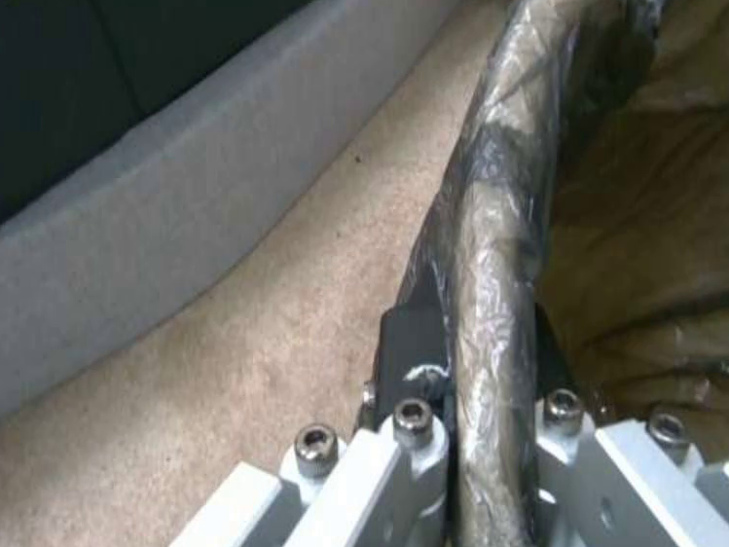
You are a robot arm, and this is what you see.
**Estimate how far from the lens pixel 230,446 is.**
51.7 cm.

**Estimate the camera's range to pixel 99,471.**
50.2 cm.

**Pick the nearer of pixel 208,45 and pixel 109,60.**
Pixel 109,60.

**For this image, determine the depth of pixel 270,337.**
58.2 cm.

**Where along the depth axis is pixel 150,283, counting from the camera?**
55.1 cm.

